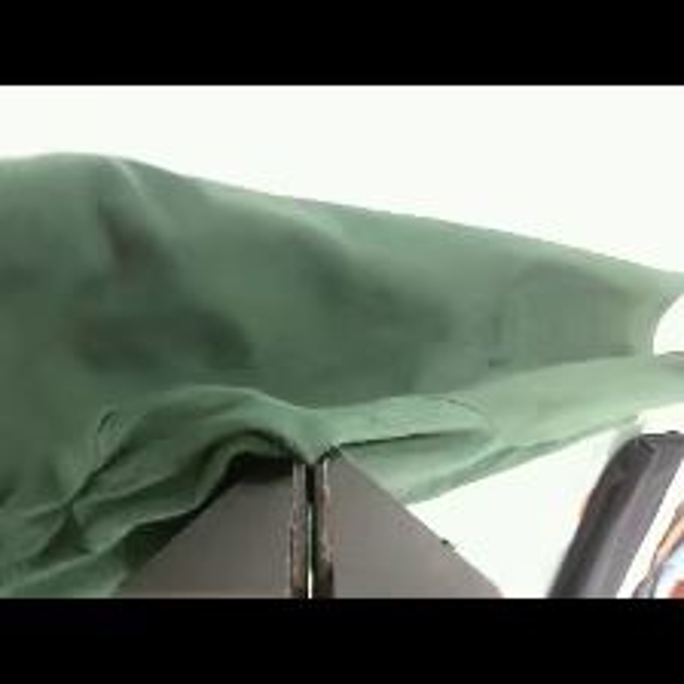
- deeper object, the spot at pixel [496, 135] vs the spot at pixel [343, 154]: spot at pixel [496, 135]
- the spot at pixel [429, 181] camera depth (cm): 31.4
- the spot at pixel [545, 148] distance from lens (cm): 37.4
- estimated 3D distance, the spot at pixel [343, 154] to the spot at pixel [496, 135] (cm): 10.2
